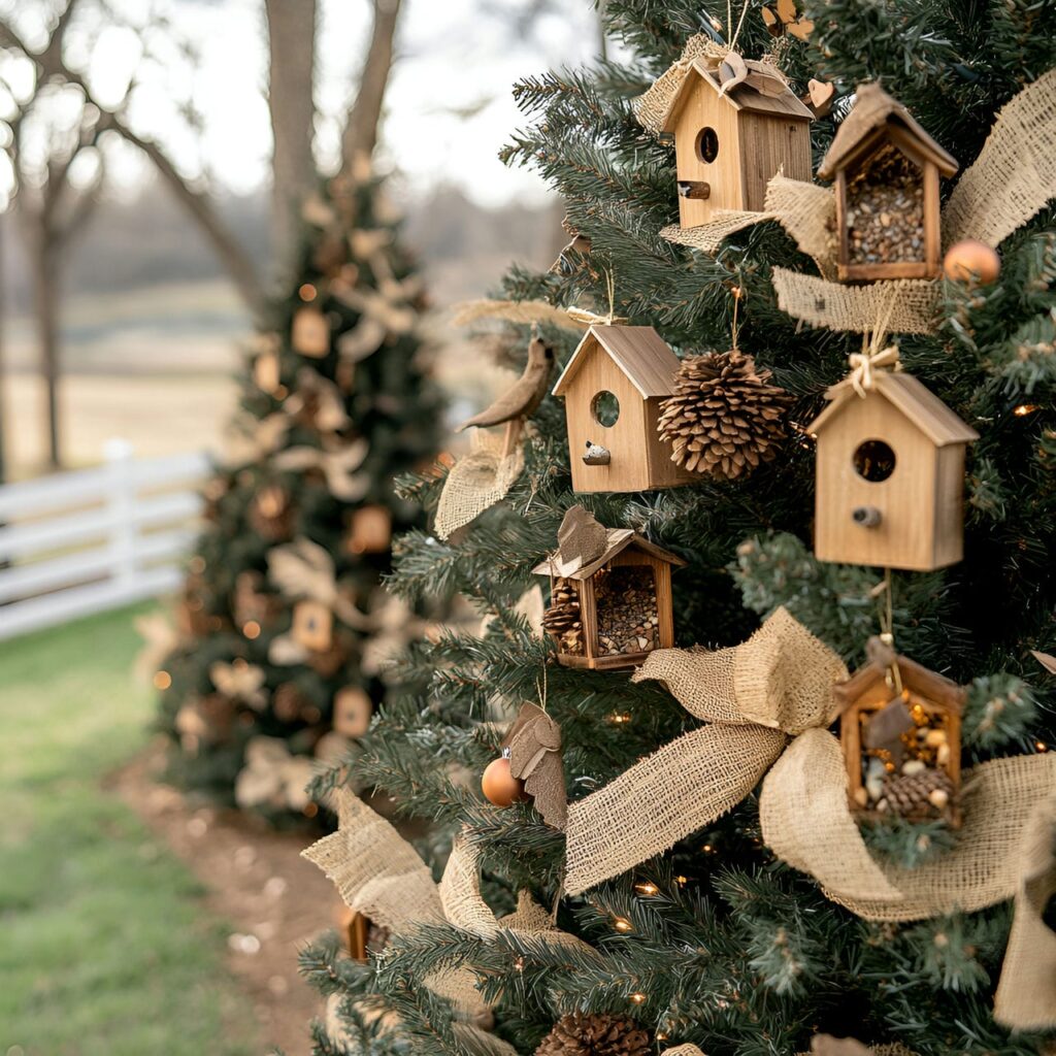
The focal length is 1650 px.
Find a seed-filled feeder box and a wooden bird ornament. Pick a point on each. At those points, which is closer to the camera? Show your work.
Seed-filled feeder box: at (885, 191), depth: about 92.4 cm
Wooden bird ornament: at (519, 396), depth: about 111.4 cm
Depths: 92.4 < 111.4
Closer: seed-filled feeder box
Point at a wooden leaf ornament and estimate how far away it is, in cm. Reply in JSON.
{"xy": [539, 762], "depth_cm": 101.8}
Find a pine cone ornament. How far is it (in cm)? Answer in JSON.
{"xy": [723, 415], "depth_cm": 93.7}
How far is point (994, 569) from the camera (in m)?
1.041
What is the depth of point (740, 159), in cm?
99.0
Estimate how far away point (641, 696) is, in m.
1.079
